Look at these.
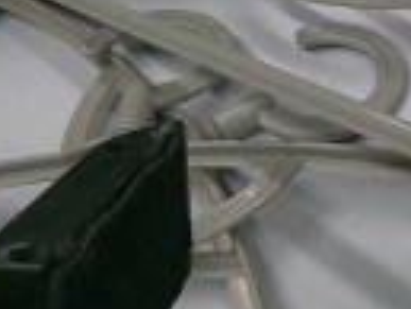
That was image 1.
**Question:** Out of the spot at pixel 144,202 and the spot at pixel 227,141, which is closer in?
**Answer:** Closer: the spot at pixel 144,202

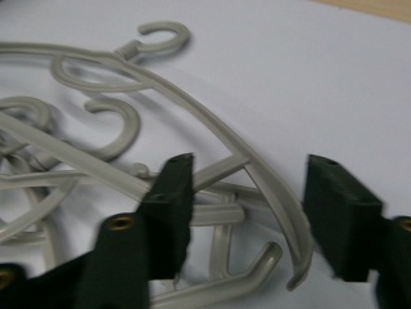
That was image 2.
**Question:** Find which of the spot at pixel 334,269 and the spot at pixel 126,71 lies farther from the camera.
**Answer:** The spot at pixel 126,71 is deeper.

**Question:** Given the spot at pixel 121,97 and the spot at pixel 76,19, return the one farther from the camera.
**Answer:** The spot at pixel 76,19 is deeper.

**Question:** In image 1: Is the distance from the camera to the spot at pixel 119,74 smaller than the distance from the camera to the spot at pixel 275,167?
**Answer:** No.

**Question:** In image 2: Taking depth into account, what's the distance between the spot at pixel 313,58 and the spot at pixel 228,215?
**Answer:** Roughly 168 mm.

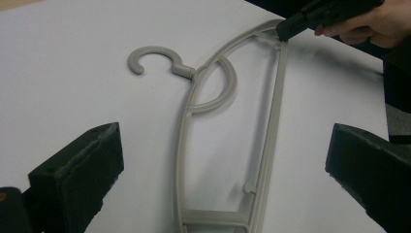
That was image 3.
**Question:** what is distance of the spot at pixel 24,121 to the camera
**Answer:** 182 mm.

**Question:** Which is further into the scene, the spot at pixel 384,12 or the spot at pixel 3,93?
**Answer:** I think the spot at pixel 384,12.

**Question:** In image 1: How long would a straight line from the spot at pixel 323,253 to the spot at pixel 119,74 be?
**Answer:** About 126 mm, straight-line.

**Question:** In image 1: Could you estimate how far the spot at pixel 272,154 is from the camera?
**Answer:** That's 242 mm.

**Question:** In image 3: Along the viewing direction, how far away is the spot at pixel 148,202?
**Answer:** Maybe 162 mm.

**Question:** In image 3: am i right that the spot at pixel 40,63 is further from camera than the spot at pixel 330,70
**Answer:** No.

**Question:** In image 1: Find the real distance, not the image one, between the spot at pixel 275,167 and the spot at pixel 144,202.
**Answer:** Roughly 160 mm in a straight line.

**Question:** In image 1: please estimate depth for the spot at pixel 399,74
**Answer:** 263 mm from the camera.

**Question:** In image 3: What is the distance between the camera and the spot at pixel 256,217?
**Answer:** The depth is 168 mm.

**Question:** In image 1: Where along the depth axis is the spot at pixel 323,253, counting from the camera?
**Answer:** Roughly 225 mm from the viewpoint.

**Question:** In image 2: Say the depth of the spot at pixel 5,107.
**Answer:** 259 mm from the camera.

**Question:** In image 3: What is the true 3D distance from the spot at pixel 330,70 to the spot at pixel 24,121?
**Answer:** Estimated: 404 mm.

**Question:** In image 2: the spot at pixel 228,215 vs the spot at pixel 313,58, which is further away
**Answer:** The spot at pixel 313,58, by depth.

